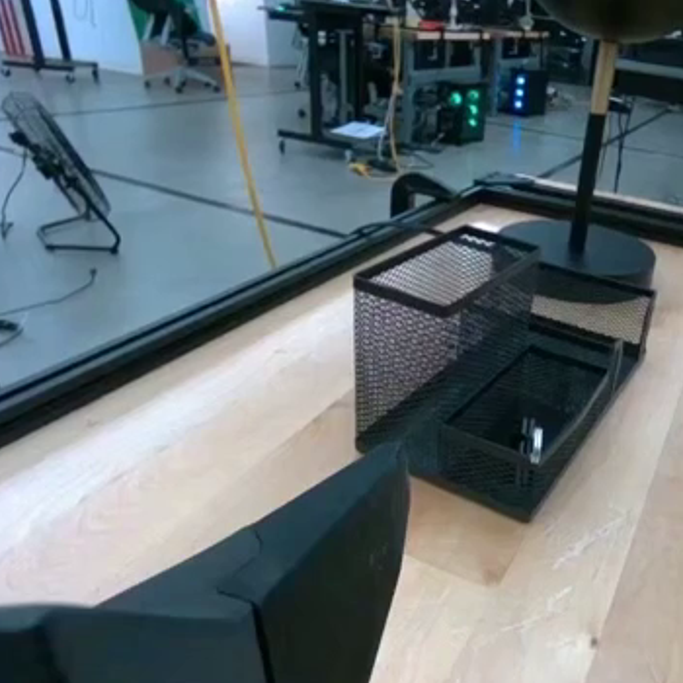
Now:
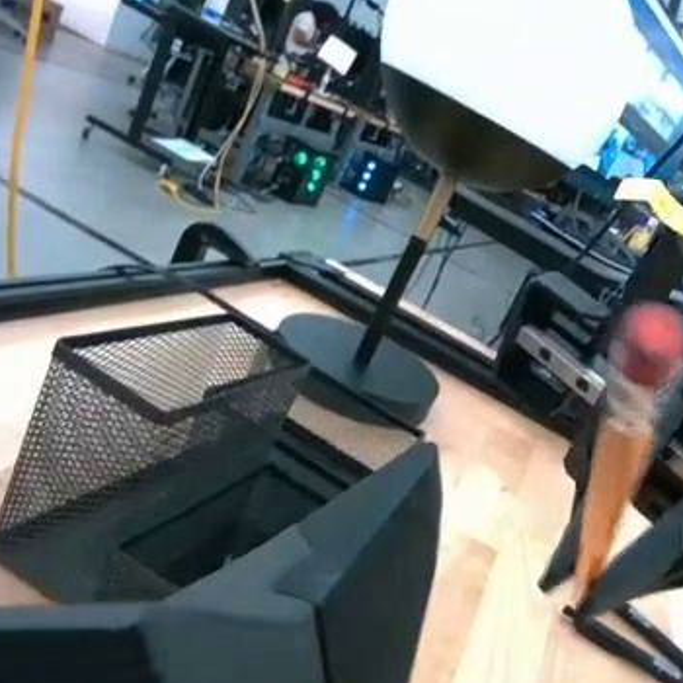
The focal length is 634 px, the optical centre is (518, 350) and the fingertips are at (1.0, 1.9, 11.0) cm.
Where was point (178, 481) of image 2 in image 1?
[467, 376]
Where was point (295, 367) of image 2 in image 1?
[531, 252]
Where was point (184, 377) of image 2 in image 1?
[448, 282]
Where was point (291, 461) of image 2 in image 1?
[549, 338]
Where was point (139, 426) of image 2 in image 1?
[430, 323]
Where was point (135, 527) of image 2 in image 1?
[451, 409]
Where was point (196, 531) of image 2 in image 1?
[496, 403]
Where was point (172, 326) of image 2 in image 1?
[424, 246]
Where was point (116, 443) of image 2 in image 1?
[418, 341]
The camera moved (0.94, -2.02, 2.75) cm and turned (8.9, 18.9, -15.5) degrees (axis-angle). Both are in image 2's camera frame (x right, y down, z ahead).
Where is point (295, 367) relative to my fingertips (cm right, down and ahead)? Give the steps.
Match in image 1: (531, 252)
Lens distortion: small
Corrected for the turn = (531, 252) rotated by (-8.9, -18.9, 15.5) degrees = (332, 327)
Parallax in y = 327 − 367 = -40 px
Pixels from centre = 327 − 350 = -23 px
Depth = (focal length × move down − pixels from centre × move ahead) ÷ parallax = (634 × (-2.02) − (-23) × 2.75) ÷ (-40) = (-1280.68 − (-63.25)) ÷ (-40) = -1217.43 ÷ (-40) = 30.4 cm
Right of the camera = (x − centre x) × depth ÷ focal length = (295 − 518) × 30.4 ÷ 634 = -10.7 cm
Down from the camera = (y − centre y) × depth ÷ focal length = (367 − 350) × 30.4 ÷ 634 = 0.8 cm
Offset = (right, down, depth) − fingertips = (-10.7, 0.8, 30.4) − (1.0, 1.9, 11.0) = (-11.7, -1.1, 19.4) cm
Between the fingers? no
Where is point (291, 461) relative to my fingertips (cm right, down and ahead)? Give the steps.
Match in image 1: (549, 338)
Lens distortion: small
Corrected for the turn = (549, 338) rotated by (-8.9, -18.9, 15.5) degrees = (325, 418)
Parallax in y = 418 − 461 = -43 px
Pixels from centre = 418 − 350 = 68 px
Depth = (focal length × move down − pixels from centre × move ahead) ÷ parallax = (634 × (-2.02) − 68 × 2.75) ÷ (-43) = (-1280.68 − 187) ÷ (-43) = -1467.68 ÷ (-43) = 34.1 cm
Right of the camera = (x − centre x) × depth ÷ focal length = (291 − 518) × 34.1 ÷ 634 = -12.2 cm
Down from the camera = (y − centre y) × depth ÷ focal length = (461 − 350) × 34.1 ÷ 634 = 6.0 cm
Offset = (right, down, depth) − fingertips = (-12.2, 6.0, 34.1) − (1.0, 1.9, 11.0) = (-13.2, 4.1, 23.1) cm
Between the fingers? no
